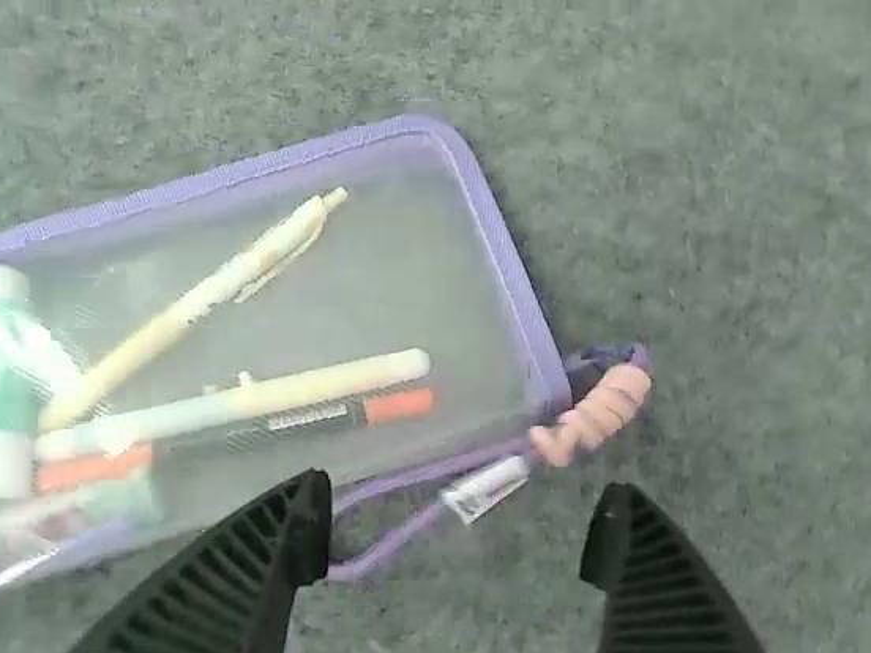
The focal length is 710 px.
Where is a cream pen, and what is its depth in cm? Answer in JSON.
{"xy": [190, 308], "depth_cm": 26.9}
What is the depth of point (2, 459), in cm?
24.1
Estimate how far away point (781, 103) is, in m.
0.300
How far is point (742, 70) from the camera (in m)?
0.302
